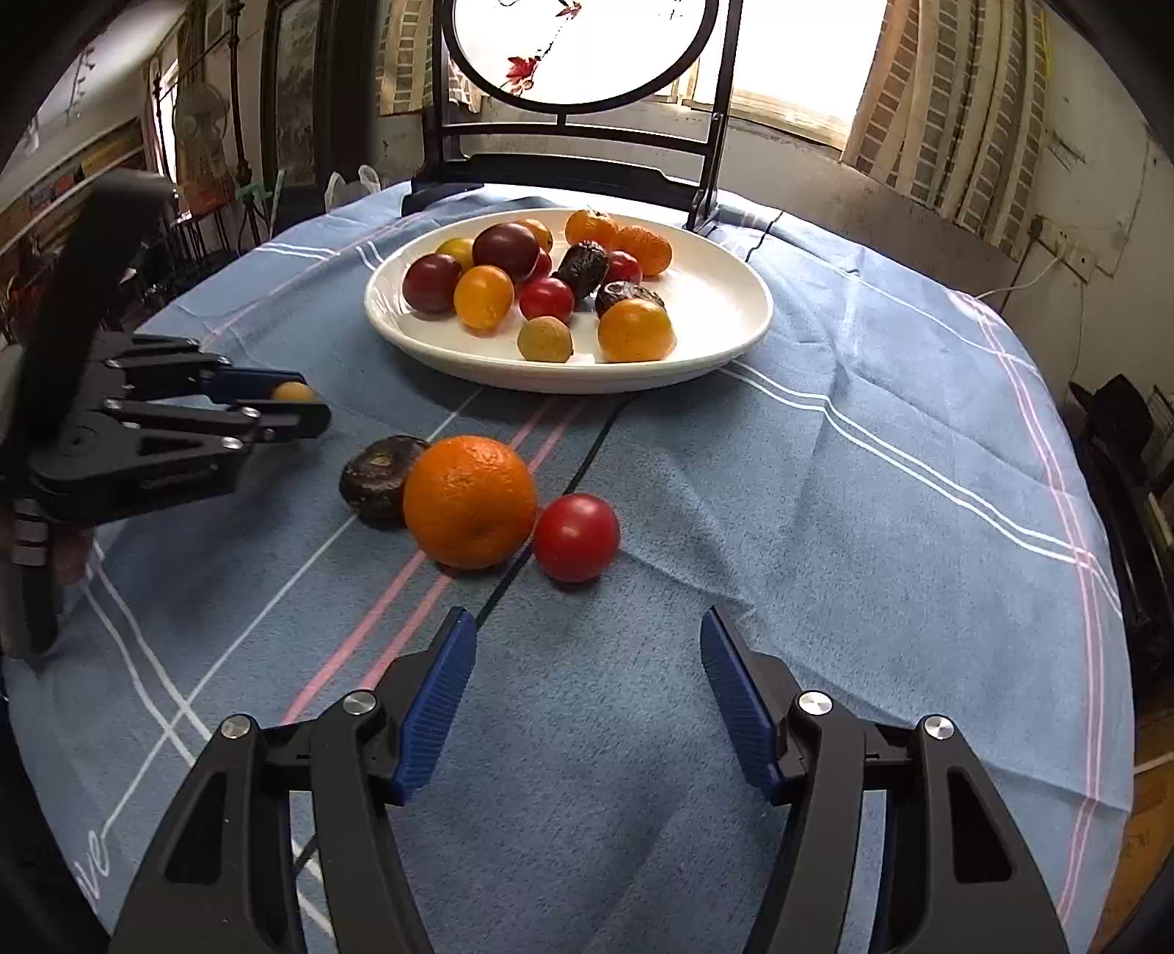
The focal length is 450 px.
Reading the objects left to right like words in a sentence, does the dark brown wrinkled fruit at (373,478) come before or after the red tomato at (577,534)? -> Before
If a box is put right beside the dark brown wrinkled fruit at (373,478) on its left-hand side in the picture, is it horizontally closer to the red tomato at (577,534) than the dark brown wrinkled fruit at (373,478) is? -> No
